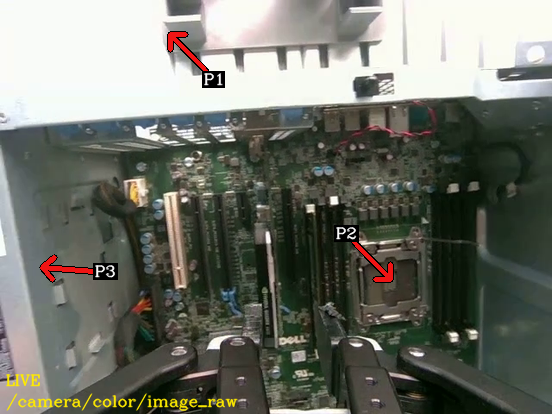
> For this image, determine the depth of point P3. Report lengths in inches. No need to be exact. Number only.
7
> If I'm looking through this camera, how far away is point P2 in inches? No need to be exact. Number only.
13
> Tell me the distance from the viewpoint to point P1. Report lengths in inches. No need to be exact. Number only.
12
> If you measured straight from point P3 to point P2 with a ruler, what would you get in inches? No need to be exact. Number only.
11
